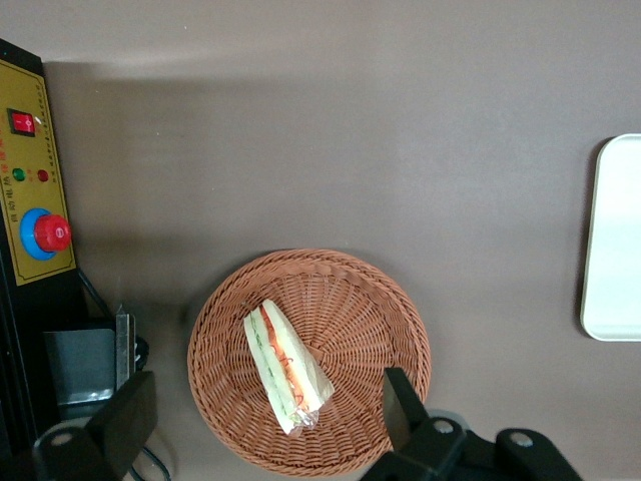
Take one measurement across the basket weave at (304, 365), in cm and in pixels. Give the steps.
True size: about 29.0 cm
Endpoints: (241, 456), (373, 267)
Apparent size = sqrt((373 - 241)^2 + (456 - 267)^2) = 231 px
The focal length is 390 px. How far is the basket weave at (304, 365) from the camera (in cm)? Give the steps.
Depth = focal length * true size / apparent size = 390 * 29.0 / 231 = 49.0 cm
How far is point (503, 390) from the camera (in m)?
0.529
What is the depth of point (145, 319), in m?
0.519
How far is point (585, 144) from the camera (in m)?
0.487
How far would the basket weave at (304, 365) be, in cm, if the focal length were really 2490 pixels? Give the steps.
Depth = focal length * true size / apparent size = 2490 * 29.0 / 231 = 312.6 cm
